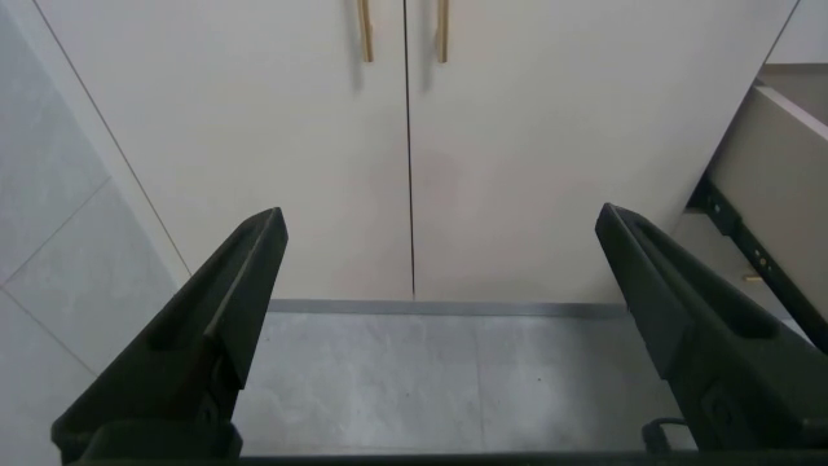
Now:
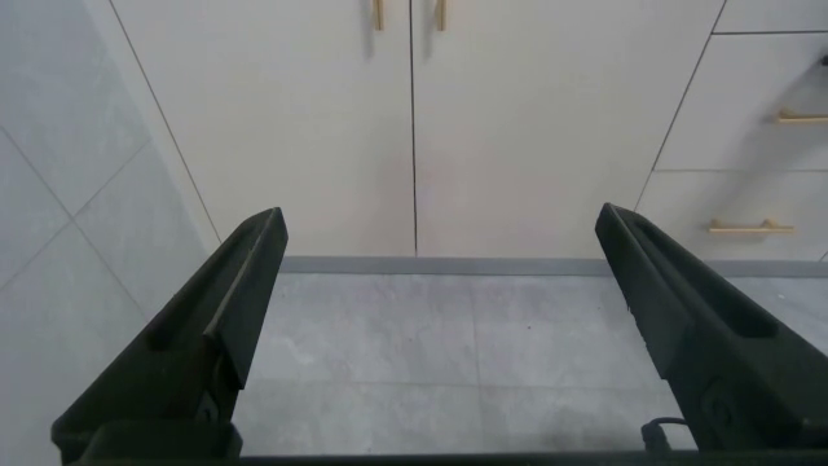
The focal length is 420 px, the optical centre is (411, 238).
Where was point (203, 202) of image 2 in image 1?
[174, 244]
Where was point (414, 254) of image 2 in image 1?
[411, 298]
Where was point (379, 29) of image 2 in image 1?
[369, 60]
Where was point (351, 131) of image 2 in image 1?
[338, 171]
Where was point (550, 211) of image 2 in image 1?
[565, 256]
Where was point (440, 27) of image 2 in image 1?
[441, 59]
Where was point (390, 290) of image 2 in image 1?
[385, 333]
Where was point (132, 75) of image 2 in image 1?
[82, 109]
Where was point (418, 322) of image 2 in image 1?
[416, 373]
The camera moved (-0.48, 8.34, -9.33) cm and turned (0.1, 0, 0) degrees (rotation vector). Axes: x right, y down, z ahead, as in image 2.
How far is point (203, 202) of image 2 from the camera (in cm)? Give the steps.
In image 1: (174, 244)
Lens distortion: small
Corrected for the turn = (174, 244) rotated by (-0.1, 0, 0) degrees = (174, 245)
Parallax in y = 245 − 202 = 43 px
Pixels from centre = 245 − 238 = 7 px
Depth = (focal length × move down − pixels from centre × move ahead) / parallax = (420 × 8.34 − 7 × (-9.33)) / 43 = (3502.8 − (-65.31)) / 43 = 3568.11 / 43 = 83.0 cm
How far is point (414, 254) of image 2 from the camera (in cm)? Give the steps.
In image 1: (411, 298)
Lens distortion: small
Corrected for the turn = (411, 298) rotated by (-0.1, 0, 0) degrees = (411, 299)
Parallax in y = 299 − 254 = 45 px
Pixels from centre = 299 − 238 = 61 px
Depth = (focal length × move down − pixels from centre × move ahead) / parallax = (420 × 8.34 − 61 × (-9.33)) / 45 = (3502.8 − (-569.13)) / 45 = 4071.93 / 45 = 90.5 cm
